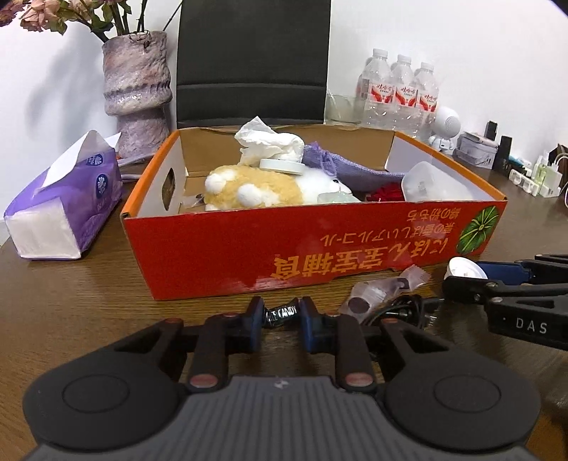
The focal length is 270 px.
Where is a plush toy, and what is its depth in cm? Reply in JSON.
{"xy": [235, 186], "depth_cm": 21.3}
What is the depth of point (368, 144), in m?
0.37
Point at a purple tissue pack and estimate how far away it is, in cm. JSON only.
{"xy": [54, 220], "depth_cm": 16.8}
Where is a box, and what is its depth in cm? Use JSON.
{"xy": [188, 251], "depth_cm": 14.6}
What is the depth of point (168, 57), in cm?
39.8
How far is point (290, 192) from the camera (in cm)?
20.2
